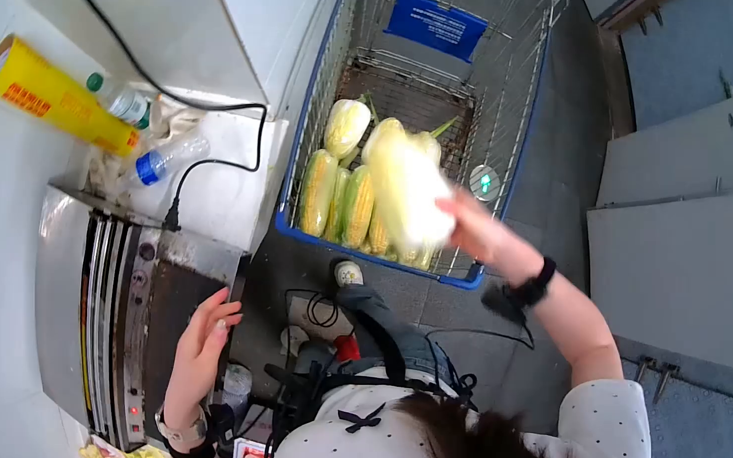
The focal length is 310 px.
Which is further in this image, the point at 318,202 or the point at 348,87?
the point at 348,87

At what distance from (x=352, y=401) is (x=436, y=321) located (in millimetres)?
1057

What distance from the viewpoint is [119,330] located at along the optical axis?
14.14 inches

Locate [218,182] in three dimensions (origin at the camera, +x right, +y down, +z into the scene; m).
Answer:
(-0.285, -0.088, 0.537)

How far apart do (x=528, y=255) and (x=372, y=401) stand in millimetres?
265

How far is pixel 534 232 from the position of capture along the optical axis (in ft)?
4.97

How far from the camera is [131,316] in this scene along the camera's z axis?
39.2 cm

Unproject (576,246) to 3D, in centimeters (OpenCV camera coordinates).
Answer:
(120.2, 11.5, 144.8)

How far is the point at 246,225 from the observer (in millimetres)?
544

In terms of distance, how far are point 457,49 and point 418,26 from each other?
13.8 centimetres

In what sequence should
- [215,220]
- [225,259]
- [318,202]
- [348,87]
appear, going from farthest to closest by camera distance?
[348,87] > [318,202] > [215,220] > [225,259]

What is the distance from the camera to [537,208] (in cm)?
153.7

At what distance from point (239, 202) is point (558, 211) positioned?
1659 millimetres

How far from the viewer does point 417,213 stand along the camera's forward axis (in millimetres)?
354

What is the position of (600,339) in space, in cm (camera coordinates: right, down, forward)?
(29.3, 14.2, 28.1)

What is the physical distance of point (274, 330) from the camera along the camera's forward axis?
4.286ft

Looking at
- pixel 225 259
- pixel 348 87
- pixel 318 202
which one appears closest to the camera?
pixel 225 259

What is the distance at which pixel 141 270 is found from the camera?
403mm

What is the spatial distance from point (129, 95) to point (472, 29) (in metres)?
0.85

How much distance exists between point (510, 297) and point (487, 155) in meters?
0.46

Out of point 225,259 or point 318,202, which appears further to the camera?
point 318,202

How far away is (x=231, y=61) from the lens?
51.3cm

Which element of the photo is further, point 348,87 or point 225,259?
point 348,87
